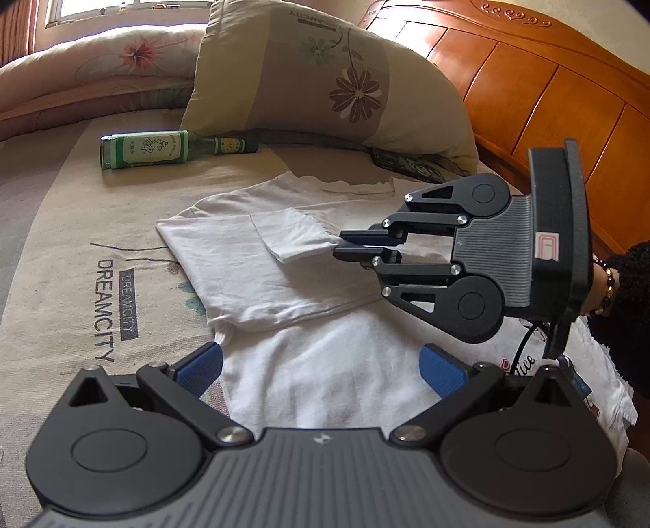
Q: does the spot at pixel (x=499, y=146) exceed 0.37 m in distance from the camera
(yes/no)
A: Yes
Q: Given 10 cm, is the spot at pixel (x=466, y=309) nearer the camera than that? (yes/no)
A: No
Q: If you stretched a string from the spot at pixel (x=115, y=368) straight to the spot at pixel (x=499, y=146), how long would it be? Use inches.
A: Approx. 41 in
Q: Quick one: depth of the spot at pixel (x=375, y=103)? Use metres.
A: Approx. 0.48 m
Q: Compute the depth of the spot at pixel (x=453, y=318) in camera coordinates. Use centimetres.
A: Approx. 17 cm
